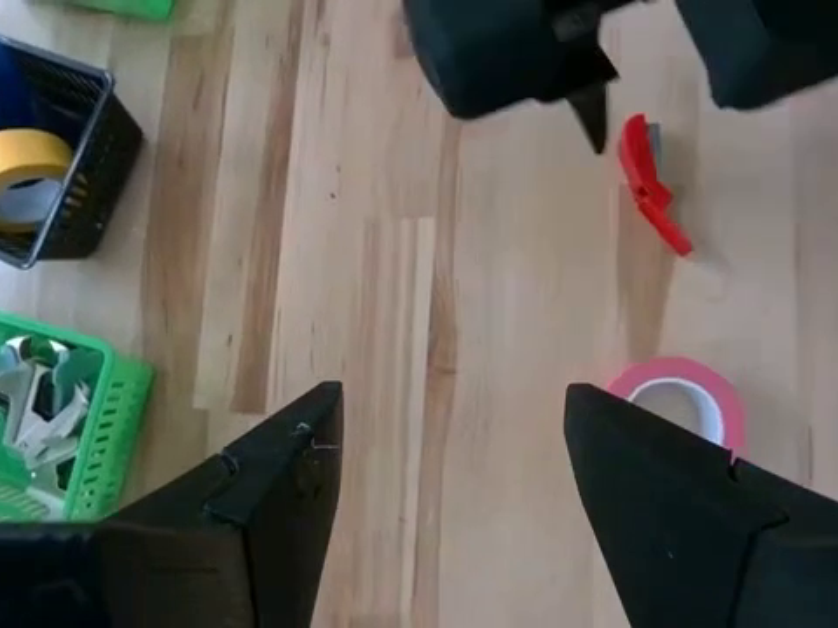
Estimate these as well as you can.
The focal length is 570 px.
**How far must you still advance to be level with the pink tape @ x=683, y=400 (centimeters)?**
Still 14.7cm.

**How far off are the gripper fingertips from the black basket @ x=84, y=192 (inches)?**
Something like 11.4in.

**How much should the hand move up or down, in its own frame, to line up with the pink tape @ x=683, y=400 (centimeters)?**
Move the gripper 7.5cm down.

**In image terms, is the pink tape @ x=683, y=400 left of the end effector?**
Nope.

